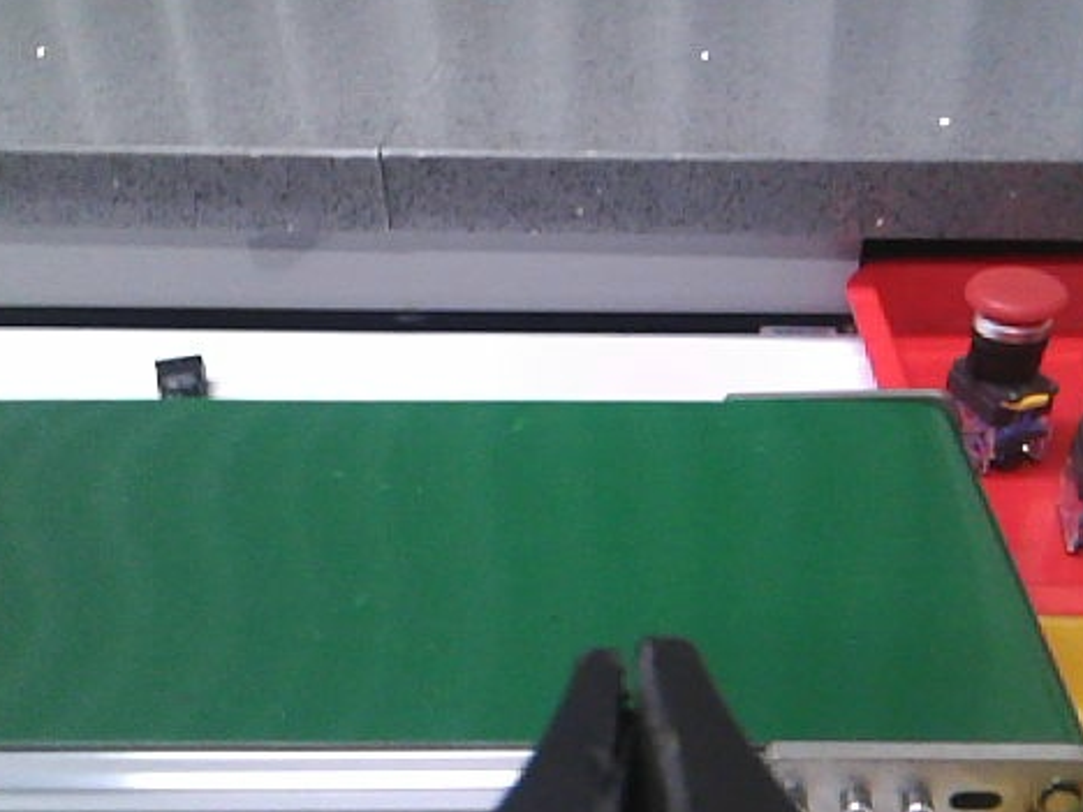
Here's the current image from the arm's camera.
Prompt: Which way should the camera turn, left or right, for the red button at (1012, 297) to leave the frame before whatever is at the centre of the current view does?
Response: left

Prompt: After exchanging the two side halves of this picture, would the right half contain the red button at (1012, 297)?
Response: no

